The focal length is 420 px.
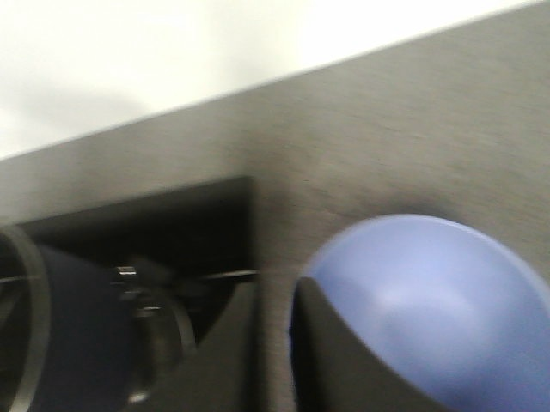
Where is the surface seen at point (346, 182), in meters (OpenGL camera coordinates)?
(0.062, 0.013, -0.382)

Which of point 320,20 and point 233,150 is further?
point 233,150

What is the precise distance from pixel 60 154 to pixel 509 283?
0.515 meters

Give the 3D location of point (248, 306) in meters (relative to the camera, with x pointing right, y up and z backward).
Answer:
(-0.007, -0.025, -0.096)

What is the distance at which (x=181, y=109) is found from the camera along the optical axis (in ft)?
1.627

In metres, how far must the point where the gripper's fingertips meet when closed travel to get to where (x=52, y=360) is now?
0.188

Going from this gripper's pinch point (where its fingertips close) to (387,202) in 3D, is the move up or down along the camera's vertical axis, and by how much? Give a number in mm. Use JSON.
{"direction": "up", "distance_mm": 27}

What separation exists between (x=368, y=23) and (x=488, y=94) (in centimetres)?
13.1

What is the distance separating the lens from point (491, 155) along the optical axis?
346mm

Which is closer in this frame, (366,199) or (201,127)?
(366,199)

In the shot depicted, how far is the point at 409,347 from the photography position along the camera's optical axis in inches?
11.87

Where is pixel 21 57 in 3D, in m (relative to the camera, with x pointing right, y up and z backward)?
(-0.249, 0.136, -0.412)

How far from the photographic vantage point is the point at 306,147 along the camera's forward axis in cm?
41.4

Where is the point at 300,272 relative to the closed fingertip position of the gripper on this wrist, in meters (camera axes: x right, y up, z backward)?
(0.018, -0.034, -0.246)

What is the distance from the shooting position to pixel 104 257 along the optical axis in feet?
1.440

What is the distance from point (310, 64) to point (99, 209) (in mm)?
283

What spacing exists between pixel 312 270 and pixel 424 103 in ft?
0.664

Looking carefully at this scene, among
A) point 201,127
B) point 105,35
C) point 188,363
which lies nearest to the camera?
point 188,363

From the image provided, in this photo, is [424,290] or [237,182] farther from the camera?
[237,182]

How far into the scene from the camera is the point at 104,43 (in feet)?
1.329

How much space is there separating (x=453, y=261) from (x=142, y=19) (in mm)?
331

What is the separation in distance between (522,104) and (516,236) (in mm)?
119

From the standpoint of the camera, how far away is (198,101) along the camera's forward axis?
1.606 feet

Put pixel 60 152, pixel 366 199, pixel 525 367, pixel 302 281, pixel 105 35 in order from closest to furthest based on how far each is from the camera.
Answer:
pixel 302 281 → pixel 525 367 → pixel 366 199 → pixel 105 35 → pixel 60 152

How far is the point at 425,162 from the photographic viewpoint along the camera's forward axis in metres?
0.364

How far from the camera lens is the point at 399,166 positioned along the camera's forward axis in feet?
1.219

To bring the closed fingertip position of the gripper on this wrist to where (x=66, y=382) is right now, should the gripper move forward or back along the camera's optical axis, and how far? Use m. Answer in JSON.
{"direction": "forward", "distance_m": 0.132}
